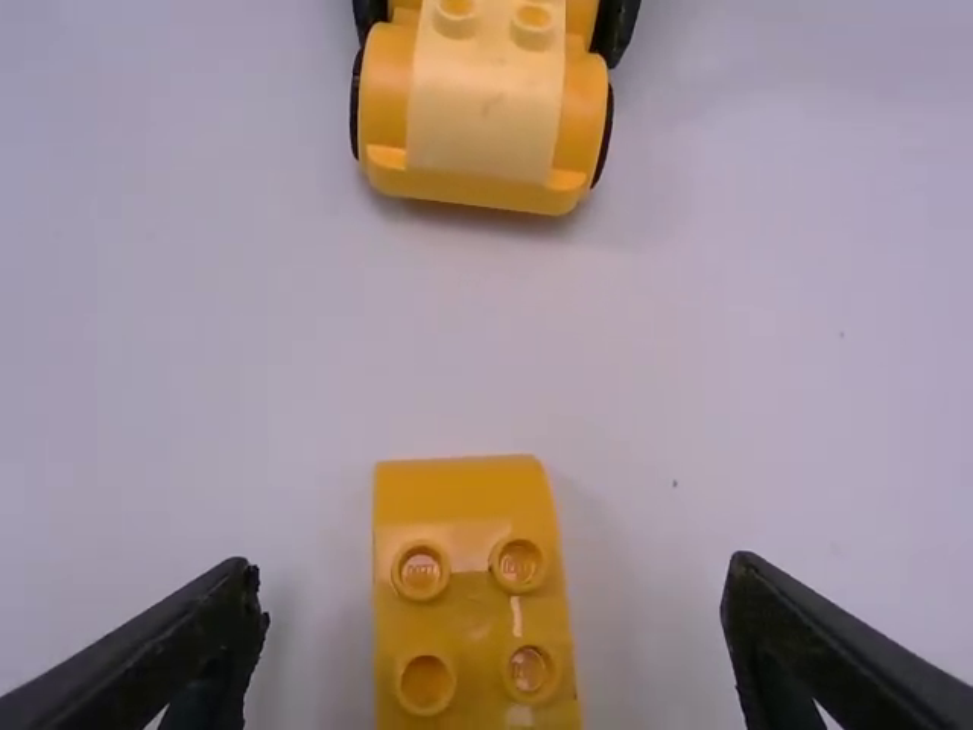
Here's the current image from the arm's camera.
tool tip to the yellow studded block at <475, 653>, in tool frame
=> Left: 0.1 inches / down: 0.3 inches / back: 0.2 inches.
